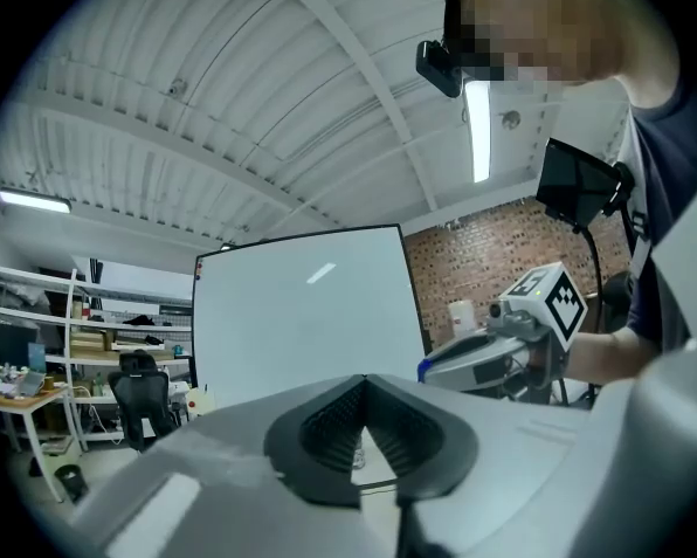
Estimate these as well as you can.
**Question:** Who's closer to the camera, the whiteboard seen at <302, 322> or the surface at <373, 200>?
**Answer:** whiteboard seen at <302, 322>

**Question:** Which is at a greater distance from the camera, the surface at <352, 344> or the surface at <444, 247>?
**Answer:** surface at <444, 247>

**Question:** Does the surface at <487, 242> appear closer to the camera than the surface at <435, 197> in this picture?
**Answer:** yes

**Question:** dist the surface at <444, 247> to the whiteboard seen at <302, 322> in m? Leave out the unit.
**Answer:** 2.23

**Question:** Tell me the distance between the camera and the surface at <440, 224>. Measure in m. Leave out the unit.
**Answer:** 2.32

